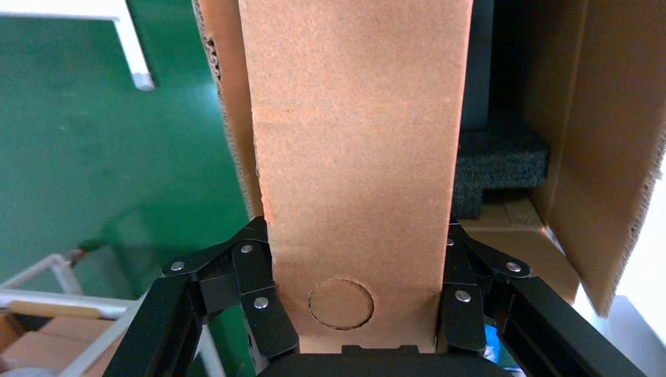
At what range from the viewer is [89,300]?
0.91 metres

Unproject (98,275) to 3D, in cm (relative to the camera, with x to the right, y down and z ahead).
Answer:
(-82.5, 29.0, 118.8)

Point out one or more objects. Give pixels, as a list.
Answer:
- small box (353, 142)

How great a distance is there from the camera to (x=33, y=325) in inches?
36.36

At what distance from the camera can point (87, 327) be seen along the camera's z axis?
2.901 ft

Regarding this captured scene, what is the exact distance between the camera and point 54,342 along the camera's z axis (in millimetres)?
843

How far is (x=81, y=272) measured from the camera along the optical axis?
3.916ft

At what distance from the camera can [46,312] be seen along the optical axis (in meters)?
0.91

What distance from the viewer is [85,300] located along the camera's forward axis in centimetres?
91.2

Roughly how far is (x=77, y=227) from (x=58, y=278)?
0.18 m

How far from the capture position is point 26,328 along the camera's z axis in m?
0.93

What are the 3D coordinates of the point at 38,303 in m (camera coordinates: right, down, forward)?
(-0.792, 0.297, 0.907)
